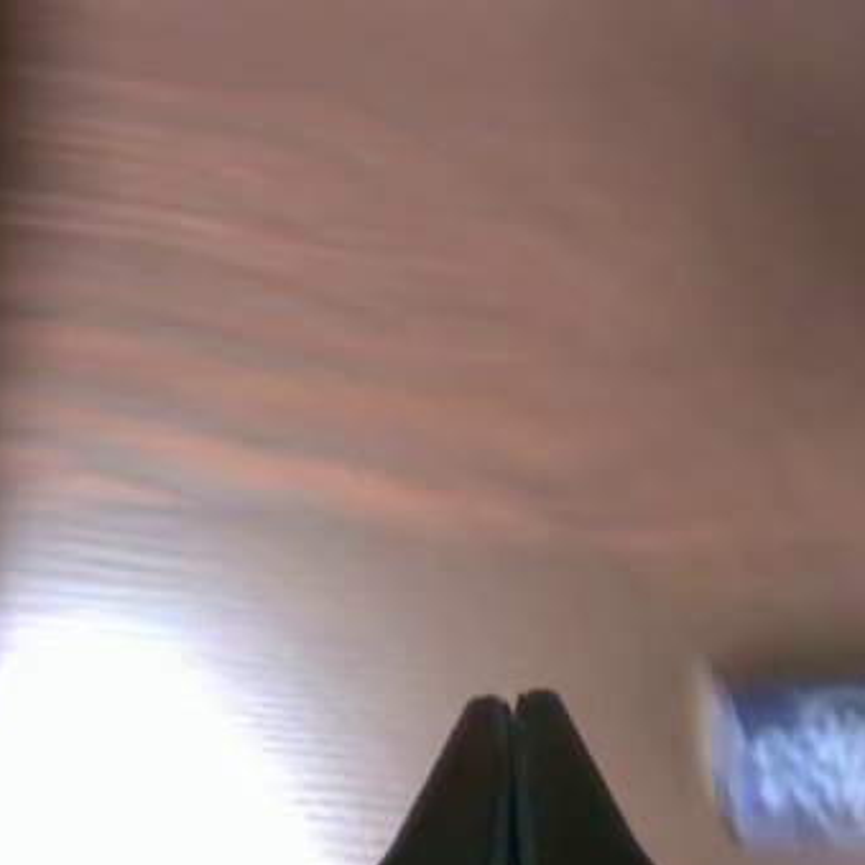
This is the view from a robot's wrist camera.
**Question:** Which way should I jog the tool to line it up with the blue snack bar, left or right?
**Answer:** right

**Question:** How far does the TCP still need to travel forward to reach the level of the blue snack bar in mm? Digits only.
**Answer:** 116

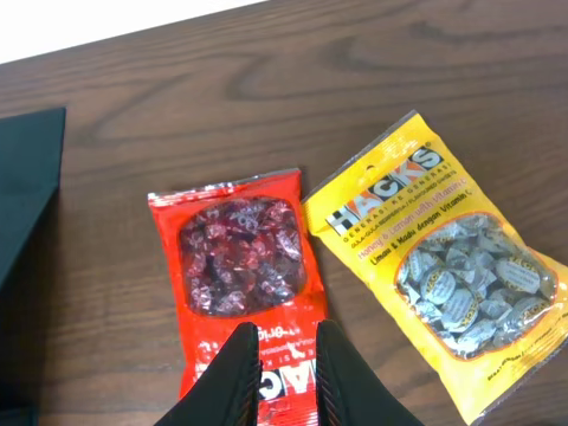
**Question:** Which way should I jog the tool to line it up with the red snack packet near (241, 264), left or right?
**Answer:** left

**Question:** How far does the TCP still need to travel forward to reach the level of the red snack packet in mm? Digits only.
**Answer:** 141

